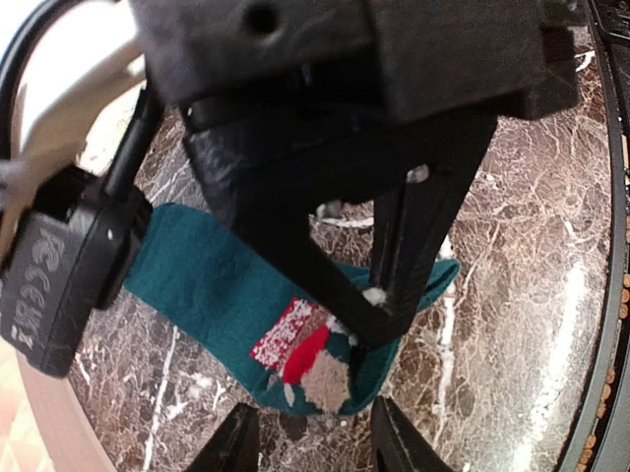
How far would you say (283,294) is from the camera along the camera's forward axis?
189 mm

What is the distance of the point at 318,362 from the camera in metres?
0.103

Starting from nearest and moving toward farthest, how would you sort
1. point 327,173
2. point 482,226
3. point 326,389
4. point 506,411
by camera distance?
point 327,173, point 326,389, point 506,411, point 482,226

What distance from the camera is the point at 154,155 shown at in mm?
337

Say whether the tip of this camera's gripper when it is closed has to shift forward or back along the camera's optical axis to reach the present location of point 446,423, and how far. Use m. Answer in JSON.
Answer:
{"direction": "forward", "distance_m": 0.040}

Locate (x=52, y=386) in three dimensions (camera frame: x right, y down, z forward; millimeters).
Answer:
(-210, 123, 205)

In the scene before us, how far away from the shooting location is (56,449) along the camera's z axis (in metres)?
0.152

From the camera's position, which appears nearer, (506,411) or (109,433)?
(506,411)

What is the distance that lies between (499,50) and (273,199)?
4.2cm

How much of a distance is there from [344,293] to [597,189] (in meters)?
0.177

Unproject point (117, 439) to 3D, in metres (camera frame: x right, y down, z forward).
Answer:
(-0.137, 0.146, 0.189)

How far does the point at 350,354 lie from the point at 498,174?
0.479ft

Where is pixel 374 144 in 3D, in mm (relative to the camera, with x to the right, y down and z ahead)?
(12, -17, 59)

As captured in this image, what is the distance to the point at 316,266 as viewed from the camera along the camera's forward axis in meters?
0.075

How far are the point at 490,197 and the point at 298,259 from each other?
151mm

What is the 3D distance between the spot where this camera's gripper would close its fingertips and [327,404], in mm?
5

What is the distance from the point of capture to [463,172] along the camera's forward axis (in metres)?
0.075

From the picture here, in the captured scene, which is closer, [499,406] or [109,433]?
[499,406]

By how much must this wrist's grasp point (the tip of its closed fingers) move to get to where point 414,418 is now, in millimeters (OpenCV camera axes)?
(48, 33, 47)

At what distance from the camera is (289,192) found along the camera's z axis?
58 millimetres

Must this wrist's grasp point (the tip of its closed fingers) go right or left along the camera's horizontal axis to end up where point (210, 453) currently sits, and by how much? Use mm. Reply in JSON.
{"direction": "left", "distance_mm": 23}

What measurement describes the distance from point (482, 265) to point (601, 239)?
0.074 meters

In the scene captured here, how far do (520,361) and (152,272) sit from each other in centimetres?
24.9

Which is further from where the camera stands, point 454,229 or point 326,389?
point 454,229

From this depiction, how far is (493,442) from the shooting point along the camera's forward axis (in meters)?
0.117

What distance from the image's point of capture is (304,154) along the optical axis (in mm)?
55

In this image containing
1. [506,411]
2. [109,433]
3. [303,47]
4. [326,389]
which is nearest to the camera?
[303,47]
